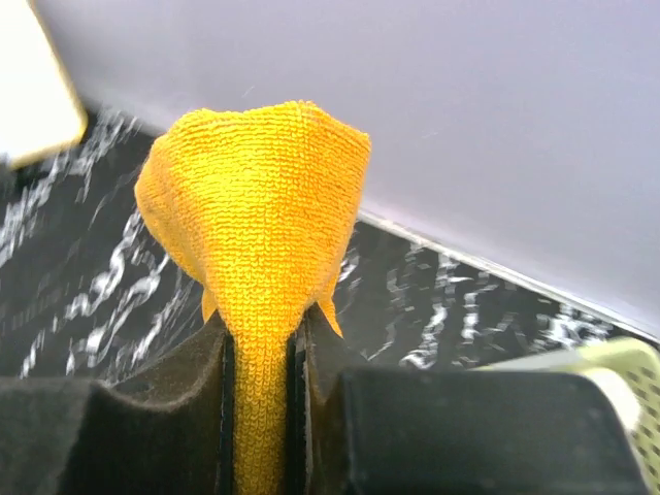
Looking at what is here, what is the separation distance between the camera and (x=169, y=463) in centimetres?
5.2

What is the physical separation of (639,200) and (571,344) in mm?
165

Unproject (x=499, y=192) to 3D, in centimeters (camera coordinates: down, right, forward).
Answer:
(-5.3, 16.2, 44.4)

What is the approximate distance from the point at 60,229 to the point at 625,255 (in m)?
0.579

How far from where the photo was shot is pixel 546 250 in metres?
0.480

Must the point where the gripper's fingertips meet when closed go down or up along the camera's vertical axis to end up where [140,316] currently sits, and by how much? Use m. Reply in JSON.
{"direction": "down", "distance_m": 0.051}

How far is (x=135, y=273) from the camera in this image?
0.459 meters

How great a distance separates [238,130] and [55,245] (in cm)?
45.0

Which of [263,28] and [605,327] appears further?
[605,327]

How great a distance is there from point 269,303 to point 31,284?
448 millimetres

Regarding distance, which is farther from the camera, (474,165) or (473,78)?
(474,165)

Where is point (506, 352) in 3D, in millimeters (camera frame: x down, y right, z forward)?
(106, 178, 467)

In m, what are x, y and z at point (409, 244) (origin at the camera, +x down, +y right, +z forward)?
(-0.003, 0.089, 0.513)

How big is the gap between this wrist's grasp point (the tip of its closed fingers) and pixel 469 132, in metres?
0.317

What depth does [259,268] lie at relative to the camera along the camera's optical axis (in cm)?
10.5

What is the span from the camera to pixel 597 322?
0.494 metres

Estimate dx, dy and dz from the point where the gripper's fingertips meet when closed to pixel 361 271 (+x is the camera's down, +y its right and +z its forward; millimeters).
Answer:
(8, 53, 343)

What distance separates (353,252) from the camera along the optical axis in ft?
1.645

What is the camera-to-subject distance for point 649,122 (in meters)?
0.337

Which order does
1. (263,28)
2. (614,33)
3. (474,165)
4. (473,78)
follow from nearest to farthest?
1. (614,33)
2. (473,78)
3. (263,28)
4. (474,165)

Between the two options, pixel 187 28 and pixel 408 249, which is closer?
pixel 187 28

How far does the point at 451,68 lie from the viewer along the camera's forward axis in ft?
1.195

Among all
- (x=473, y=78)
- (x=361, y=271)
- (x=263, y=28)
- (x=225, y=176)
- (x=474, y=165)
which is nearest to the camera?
(x=225, y=176)

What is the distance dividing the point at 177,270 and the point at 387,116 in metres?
0.265

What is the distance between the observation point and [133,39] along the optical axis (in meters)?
0.482

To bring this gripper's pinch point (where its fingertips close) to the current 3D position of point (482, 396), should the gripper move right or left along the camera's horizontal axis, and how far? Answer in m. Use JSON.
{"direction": "right", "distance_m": 0.032}

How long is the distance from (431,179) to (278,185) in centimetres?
38.2
